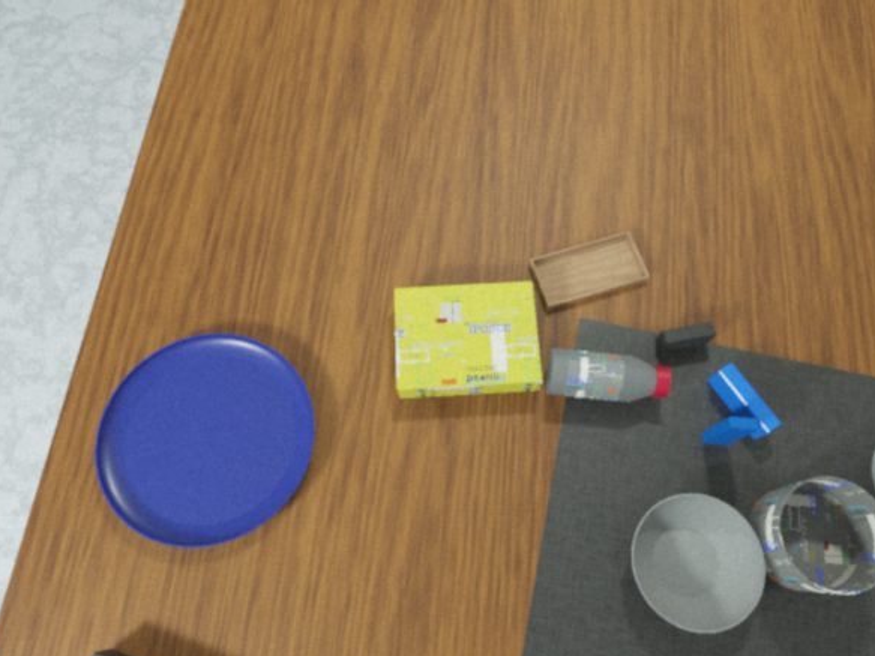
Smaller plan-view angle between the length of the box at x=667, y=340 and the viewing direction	85 deg
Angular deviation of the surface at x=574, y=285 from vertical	89 deg
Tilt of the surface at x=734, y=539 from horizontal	48 deg
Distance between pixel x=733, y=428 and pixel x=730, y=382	6.6 cm
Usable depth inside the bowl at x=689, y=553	3.2 cm
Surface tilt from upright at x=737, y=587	43 deg
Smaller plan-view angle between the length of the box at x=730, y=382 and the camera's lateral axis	58 deg
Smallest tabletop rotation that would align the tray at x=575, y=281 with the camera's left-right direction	17 deg
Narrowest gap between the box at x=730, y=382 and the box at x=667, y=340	3.1 cm
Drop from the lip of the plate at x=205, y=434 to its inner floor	1.3 cm
